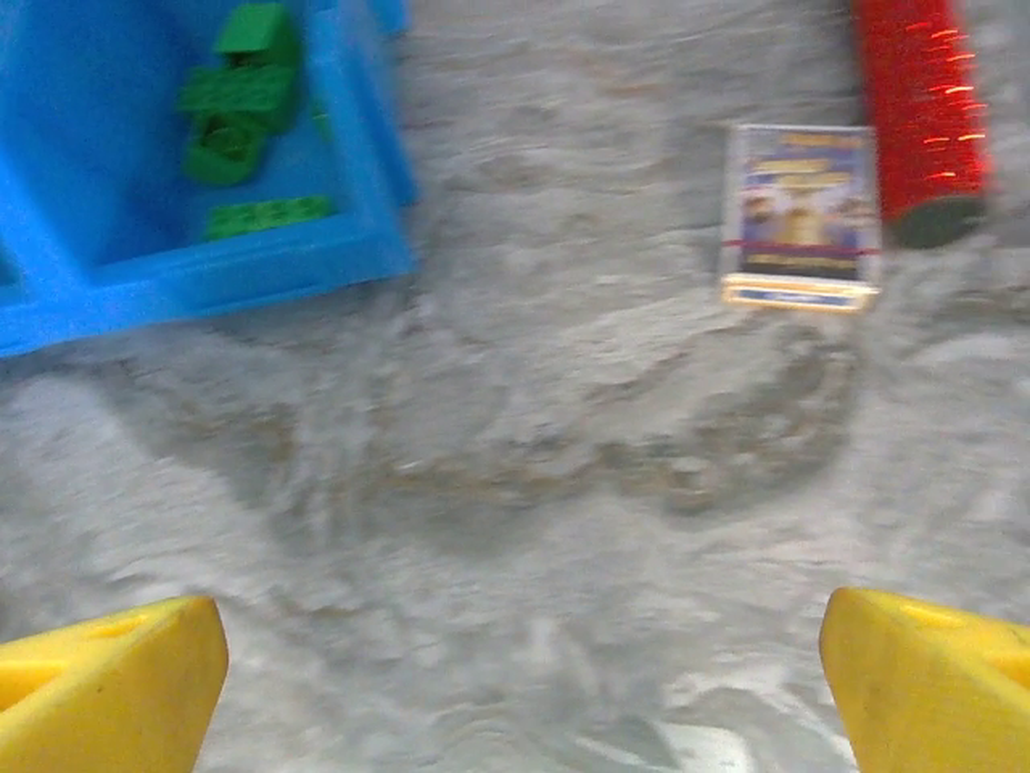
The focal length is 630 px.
1. Could you estimate how far the red tube is from the camera? Roughly is fine. Tell me briefly.
The estimated depth of the red tube from the camera is 0.27m.
2. How wide does the small printed card measure? Roughly is fine. Tell me briefly.
The small printed card measures 0.06m across.
3. Depth estimate for the tray, please. Roughly is fine. Tell me briefly.
The tray appears at a camera distance of 0.27m.
